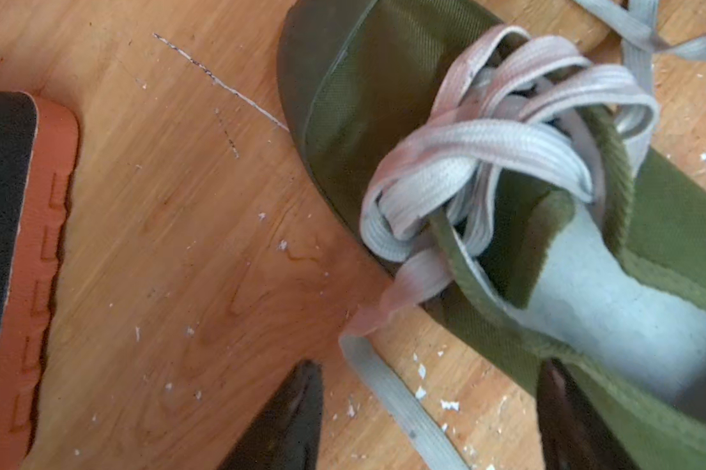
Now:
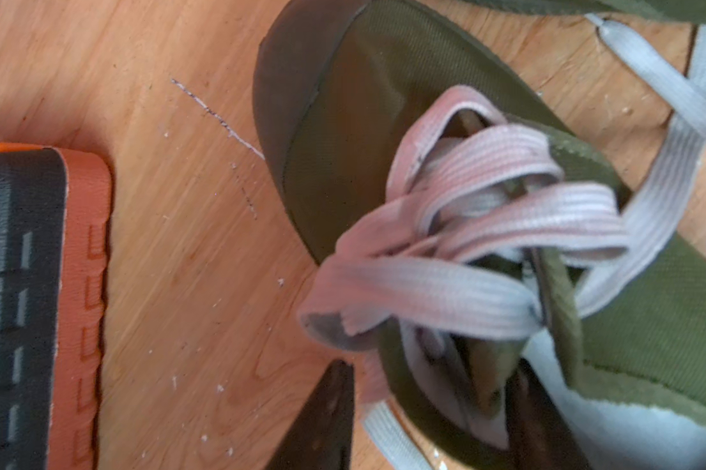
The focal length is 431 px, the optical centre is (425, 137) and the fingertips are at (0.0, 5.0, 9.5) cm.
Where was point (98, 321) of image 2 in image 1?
[51, 278]
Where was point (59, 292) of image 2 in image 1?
[17, 236]
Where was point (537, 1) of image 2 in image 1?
out of view
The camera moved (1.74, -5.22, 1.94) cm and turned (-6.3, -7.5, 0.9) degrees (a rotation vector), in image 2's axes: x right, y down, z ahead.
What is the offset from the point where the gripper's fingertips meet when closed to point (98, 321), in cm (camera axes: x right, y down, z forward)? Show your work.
Same point in image 1: (51, 278)
Lens distortion: small
Without the rotation = (51, 278) rotated by (6.3, 7.5, -0.9) degrees = (150, 221)
Shift in y = 221 - 321 = -100 px
Pixels from centre = 221 - 137 = 84 px
Depth = (focal length · move down - pixels from centre · move ahead) / shift = (431 · (-5.22) - 84 · 1.94) / (-100) = (-2249.82 - 162.96) / (-100) = -2412.78 / (-100) = 24.1 cm
Right of the camera ≈ -18.4 cm
Down from the camera ≈ 9.7 cm
From the fingertips = (right, down, depth) - fingertips = (-18.4, 9.7, 24.1) - (0.0, 5.0, 9.5) = (-18.4, 4.7, 14.6) cm
Between the fingers? no
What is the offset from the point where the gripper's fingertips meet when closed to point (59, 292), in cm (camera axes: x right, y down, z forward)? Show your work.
Same point in image 1: (17, 236)
Lens distortion: small
Without the rotation = (17, 236) rotated by (6.3, 7.5, -0.9) degrees = (120, 185)
Shift in y = 185 - 292 = -107 px
Pixels from centre = 185 - 137 = 48 px
Depth = (focal length · move down - pixels from centre · move ahead) / shift = (431 · (-5.22) - 48 · 1.94) / (-107) = (-2249.82 - 93.12) / (-107) = -2342.94 / (-107) = 21.9 cm
Right of the camera ≈ -18.7 cm
Down from the camera ≈ 7.4 cm
From the fingertips = (right, down, depth) - fingertips = (-18.7, 7.4, 21.9) - (0.0, 5.0, 9.5) = (-18.7, 2.4, 12.4) cm
Between the fingers? no
